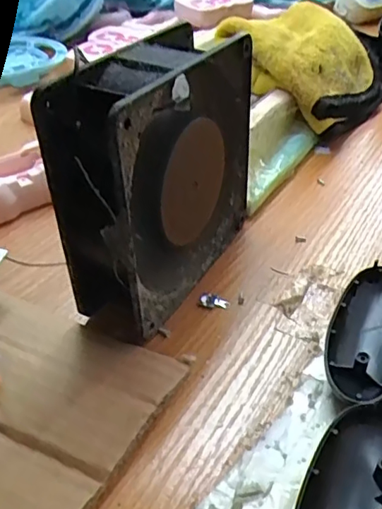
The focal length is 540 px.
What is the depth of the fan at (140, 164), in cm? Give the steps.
Edges: (140, 39), (140, 342)
True size ≈ 15.4 cm
Size in pixels = 342 − 39 = 303 px
Distance = focal length × true size / size in pixels = 540 × 15.4 / 303 = 27.4 cm
